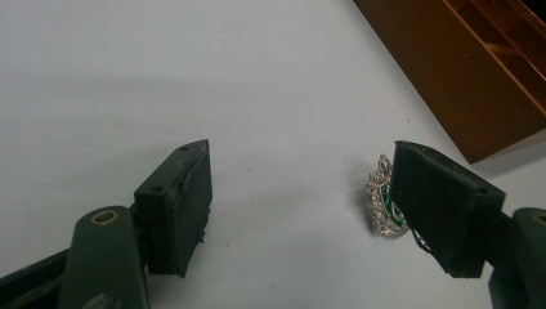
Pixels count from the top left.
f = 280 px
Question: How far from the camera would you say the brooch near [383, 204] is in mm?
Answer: 132 millimeters.

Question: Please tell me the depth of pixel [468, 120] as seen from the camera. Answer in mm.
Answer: 196 millimeters.

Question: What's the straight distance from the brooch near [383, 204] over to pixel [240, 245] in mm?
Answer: 71 millimeters.

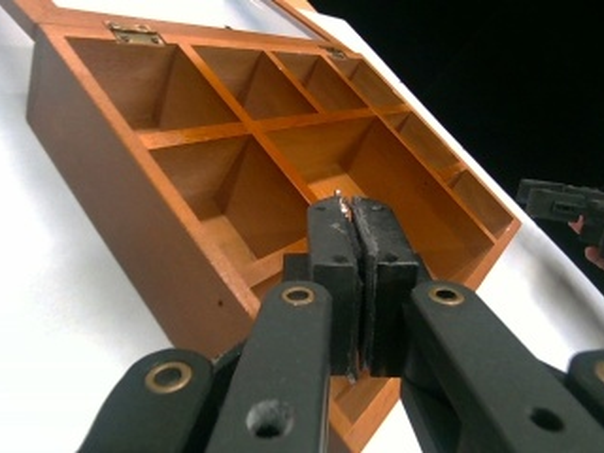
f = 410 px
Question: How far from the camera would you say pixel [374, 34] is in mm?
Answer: 1176 millimeters.

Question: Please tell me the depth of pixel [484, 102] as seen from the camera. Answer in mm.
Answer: 1052 millimeters.

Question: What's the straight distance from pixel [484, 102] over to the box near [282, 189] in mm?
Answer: 1033 millimeters.

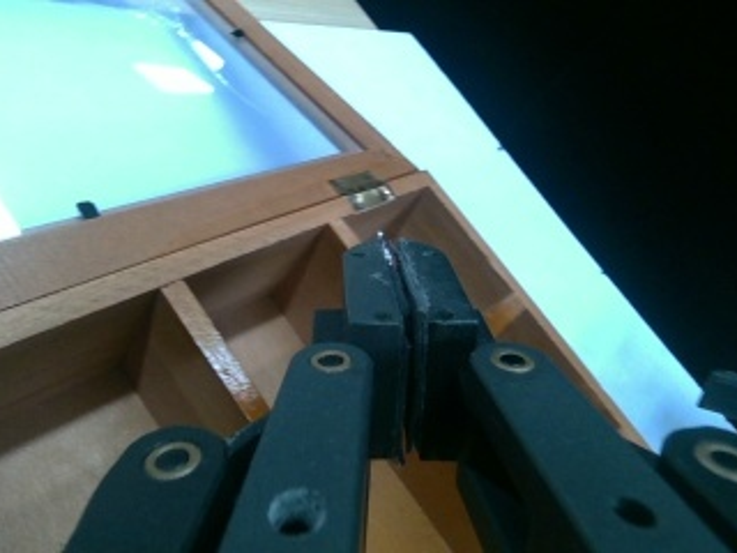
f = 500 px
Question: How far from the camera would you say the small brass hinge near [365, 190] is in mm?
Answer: 187 millimeters.

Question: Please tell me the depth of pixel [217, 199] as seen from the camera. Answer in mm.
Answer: 149 millimeters.

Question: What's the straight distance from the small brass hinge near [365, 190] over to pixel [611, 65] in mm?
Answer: 881 millimeters.

